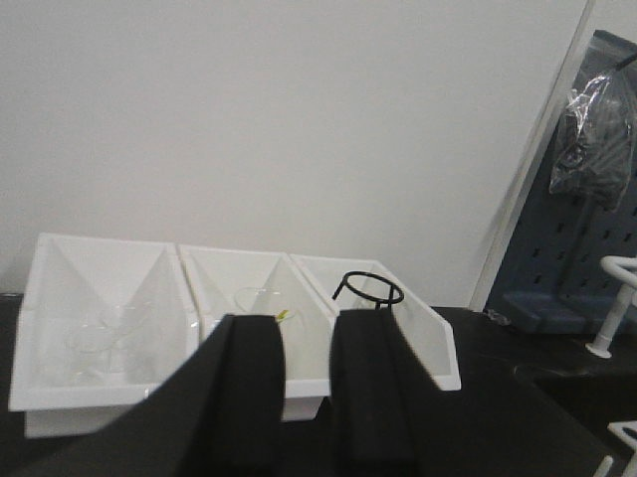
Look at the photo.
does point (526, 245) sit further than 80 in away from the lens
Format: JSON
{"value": false}
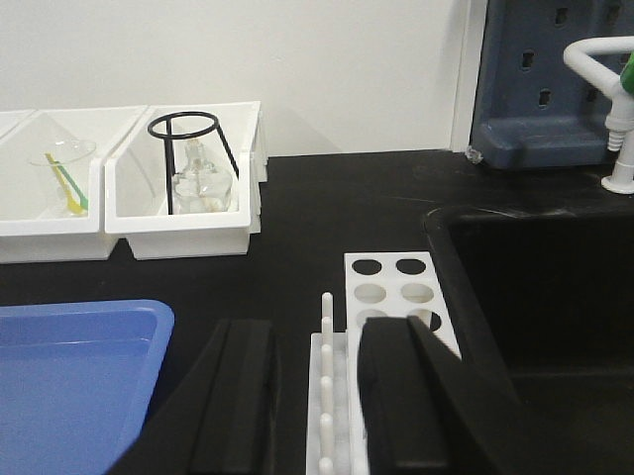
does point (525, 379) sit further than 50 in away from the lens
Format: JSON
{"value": false}
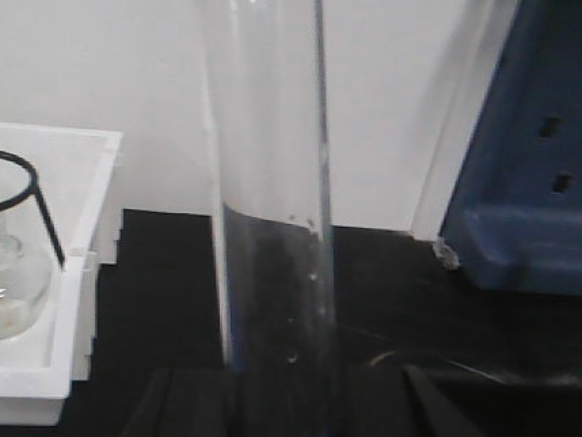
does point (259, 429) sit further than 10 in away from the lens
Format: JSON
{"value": false}
